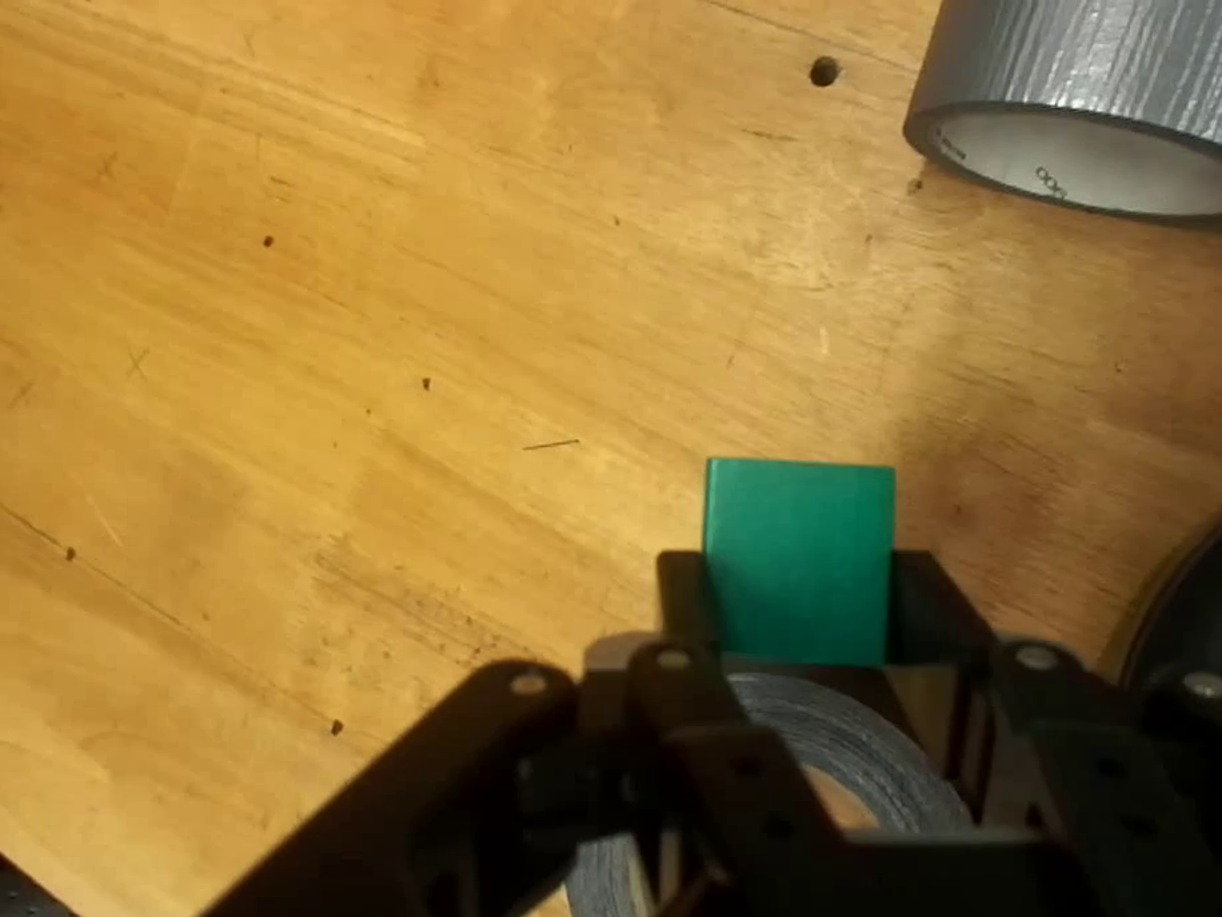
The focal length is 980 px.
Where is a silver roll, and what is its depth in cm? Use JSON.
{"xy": [1131, 108], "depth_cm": 21.5}
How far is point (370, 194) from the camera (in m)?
0.381
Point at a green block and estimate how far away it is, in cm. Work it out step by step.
Position in the image: (794, 515)
Endpoints: (791, 662), (802, 464)
Apparent size = √((802 - 791)² + (662 - 464)²) = 198 px
True size ≈ 3.4 cm
Depth = focal length · true size / apparent size = 980 · 3.4 / 198 = 16.8 cm
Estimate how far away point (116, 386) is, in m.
0.427
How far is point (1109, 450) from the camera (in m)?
0.300
